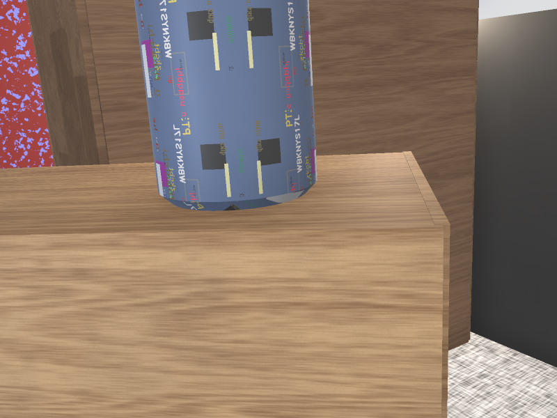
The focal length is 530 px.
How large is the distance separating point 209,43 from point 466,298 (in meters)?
0.645

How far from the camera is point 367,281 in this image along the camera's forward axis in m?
0.220

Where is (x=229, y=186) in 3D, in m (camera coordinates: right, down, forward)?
(-0.023, -0.011, 0.250)

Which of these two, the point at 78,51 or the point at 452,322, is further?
the point at 452,322

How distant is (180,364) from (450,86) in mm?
552

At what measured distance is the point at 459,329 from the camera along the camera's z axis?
2.529 ft

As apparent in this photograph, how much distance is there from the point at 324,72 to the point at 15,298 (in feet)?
1.350

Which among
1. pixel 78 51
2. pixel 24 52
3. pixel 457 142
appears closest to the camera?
pixel 78 51

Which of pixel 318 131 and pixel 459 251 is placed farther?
pixel 459 251

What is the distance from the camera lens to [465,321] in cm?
77.4

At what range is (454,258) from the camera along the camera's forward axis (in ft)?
2.415

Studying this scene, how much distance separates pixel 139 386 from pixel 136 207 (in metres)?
0.090

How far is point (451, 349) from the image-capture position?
769mm

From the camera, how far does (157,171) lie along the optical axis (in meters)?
0.273

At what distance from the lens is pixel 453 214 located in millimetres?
719

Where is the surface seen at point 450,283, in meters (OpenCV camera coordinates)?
(0.241, 0.104, 0.741)

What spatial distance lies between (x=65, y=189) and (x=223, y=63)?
0.165 metres

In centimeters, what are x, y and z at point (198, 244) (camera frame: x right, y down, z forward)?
(-3.5, 1.5, 22.8)

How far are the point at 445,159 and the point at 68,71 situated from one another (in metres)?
0.465

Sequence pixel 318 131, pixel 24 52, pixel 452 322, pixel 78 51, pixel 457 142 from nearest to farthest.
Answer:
pixel 78 51 < pixel 318 131 < pixel 457 142 < pixel 452 322 < pixel 24 52

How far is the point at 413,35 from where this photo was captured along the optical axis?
2.054 ft

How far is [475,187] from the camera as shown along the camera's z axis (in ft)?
2.487
